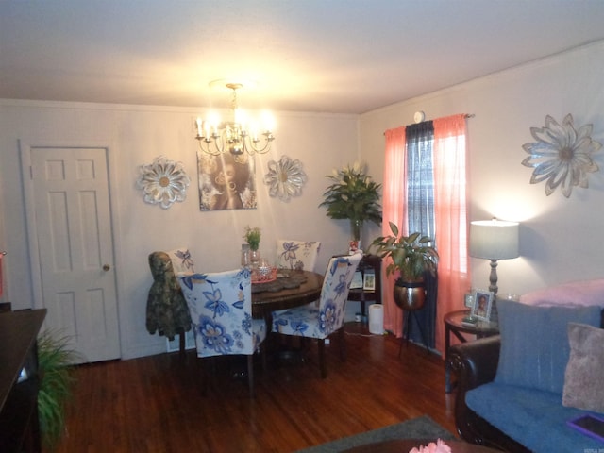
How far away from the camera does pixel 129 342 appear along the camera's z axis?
4.12m

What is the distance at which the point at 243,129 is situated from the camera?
334cm

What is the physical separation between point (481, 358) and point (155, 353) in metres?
3.07

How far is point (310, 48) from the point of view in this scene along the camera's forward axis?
8.14 feet

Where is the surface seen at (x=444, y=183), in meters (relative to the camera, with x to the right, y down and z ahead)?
(1.24, -0.37, 3.74)

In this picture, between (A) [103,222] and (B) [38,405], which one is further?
(A) [103,222]

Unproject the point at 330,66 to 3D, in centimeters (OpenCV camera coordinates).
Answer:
(19, -107, 287)

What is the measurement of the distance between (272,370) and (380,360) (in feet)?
3.22

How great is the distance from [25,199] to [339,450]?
322cm

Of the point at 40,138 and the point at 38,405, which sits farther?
the point at 40,138

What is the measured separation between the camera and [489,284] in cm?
341

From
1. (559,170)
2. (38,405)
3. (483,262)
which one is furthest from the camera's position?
(483,262)

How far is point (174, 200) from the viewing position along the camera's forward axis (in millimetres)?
4184

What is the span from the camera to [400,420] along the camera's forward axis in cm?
288

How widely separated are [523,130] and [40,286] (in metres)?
4.13

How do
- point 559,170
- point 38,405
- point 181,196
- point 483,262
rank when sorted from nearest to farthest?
point 38,405, point 559,170, point 483,262, point 181,196

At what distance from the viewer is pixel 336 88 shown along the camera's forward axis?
353cm

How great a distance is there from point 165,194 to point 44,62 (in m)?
1.67

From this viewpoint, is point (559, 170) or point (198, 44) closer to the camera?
point (198, 44)

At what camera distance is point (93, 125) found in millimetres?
3875

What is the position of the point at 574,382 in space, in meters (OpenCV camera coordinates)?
(1.34, 0.77, 2.11)

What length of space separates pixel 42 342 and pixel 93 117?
215 cm

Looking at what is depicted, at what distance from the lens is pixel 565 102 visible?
281 centimetres
